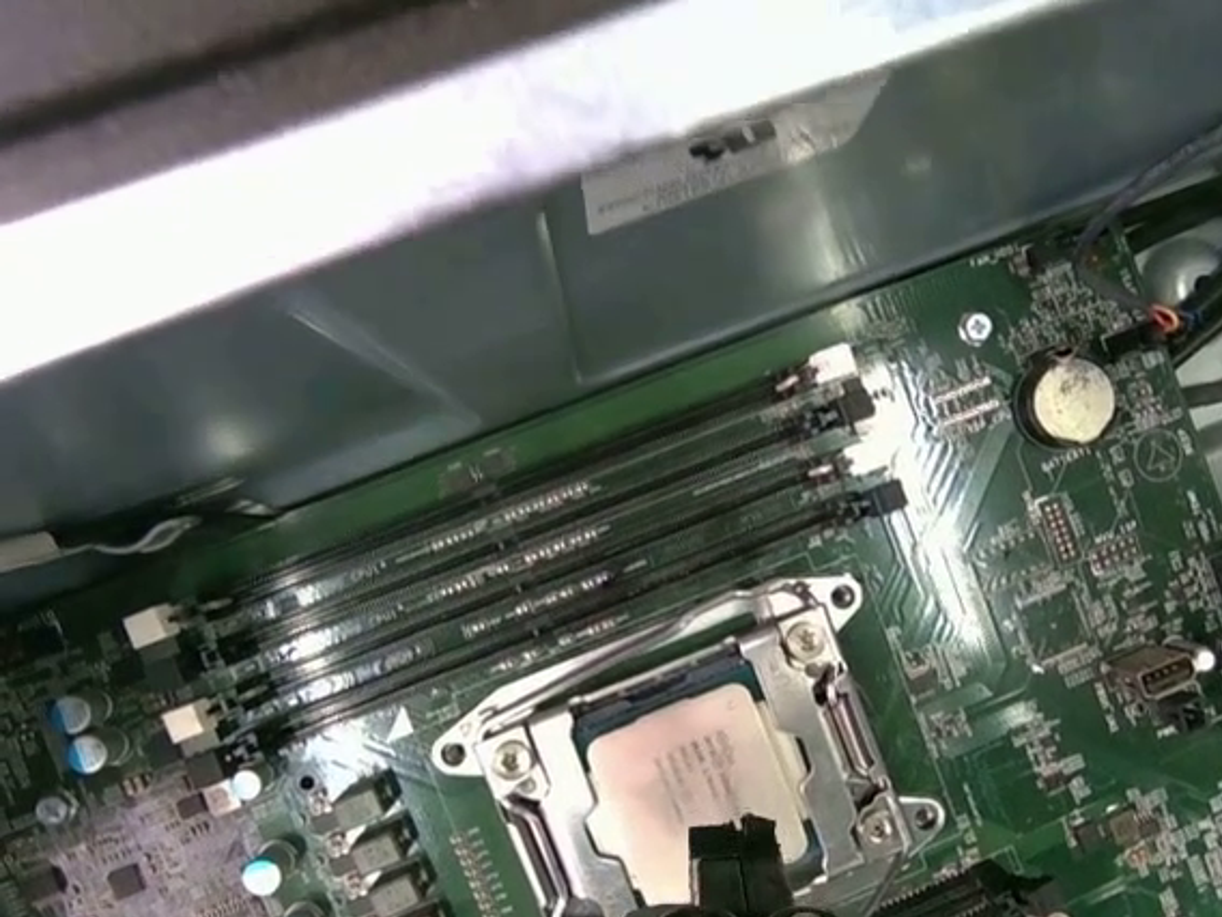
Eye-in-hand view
(1) Teleop here, how wide is the coin battery so I can set the jaws (mm)?
Solution: 23
(2) For the log: distance between the cpu at pixel (x=680, y=754) and the metal-framed socket at pixel (x=500, y=758) (mm)?
Solution: 39
